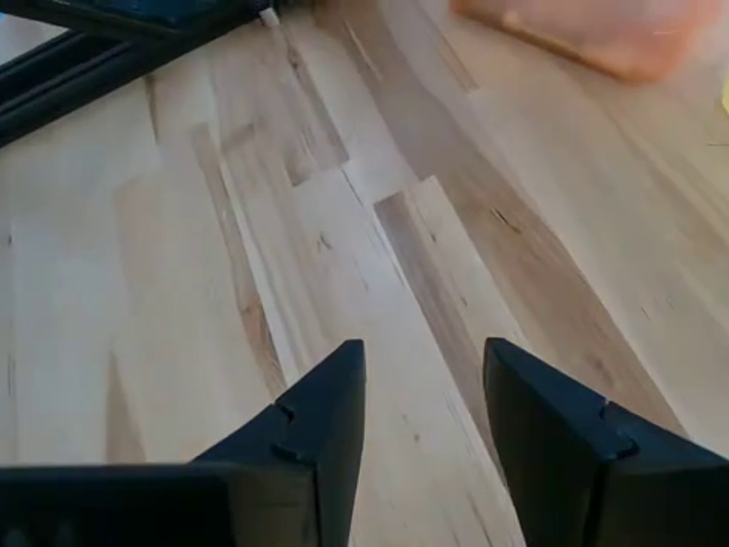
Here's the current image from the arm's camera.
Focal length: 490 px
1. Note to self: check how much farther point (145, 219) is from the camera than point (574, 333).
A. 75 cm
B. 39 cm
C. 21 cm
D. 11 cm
D
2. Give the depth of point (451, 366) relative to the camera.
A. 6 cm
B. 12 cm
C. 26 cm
C
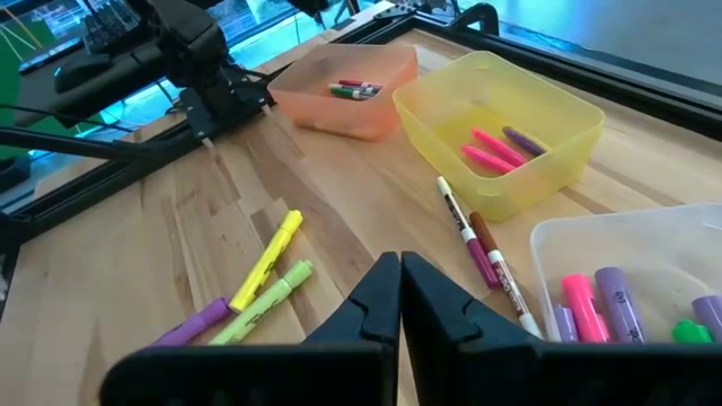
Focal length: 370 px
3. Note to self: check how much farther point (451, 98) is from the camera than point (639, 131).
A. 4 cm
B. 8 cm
B
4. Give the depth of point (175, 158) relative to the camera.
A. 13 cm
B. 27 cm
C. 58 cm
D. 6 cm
C
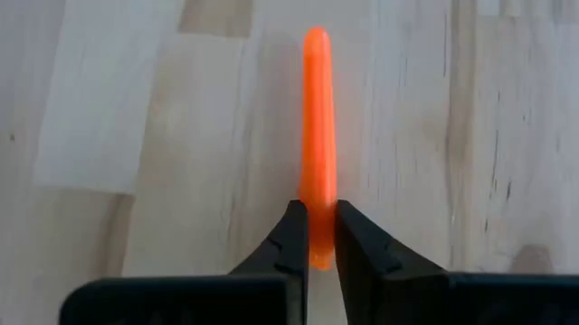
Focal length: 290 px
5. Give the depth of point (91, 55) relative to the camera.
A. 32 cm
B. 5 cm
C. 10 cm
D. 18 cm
C
